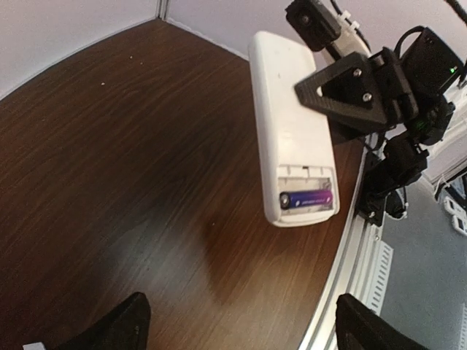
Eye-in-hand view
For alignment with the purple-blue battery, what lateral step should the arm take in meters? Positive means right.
+0.046
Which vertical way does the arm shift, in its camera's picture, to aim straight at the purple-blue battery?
up
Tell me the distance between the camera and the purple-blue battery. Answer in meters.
0.145
